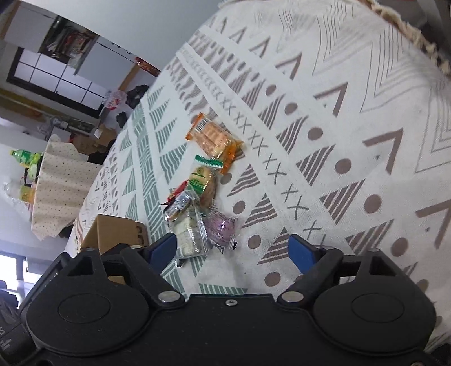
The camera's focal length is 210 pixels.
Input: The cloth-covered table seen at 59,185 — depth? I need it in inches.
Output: ~30.4 inches.
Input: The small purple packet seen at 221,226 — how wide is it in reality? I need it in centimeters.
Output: ~4.1 centimeters.
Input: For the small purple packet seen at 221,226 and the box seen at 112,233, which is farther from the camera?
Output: The box.
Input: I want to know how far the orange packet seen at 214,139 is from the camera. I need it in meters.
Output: ~0.275 meters.
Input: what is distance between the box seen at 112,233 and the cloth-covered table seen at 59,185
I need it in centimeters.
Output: ~80.9 centimeters.
